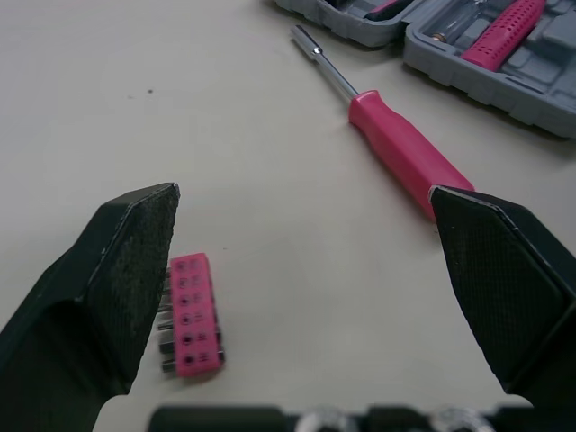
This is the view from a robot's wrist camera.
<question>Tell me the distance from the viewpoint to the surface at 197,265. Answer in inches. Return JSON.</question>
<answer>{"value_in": 6.5}</answer>
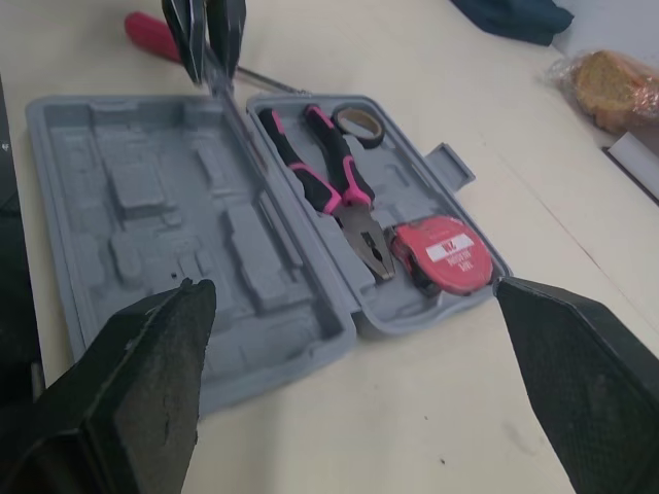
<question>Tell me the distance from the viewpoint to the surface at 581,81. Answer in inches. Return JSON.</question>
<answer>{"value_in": 22.0}</answer>
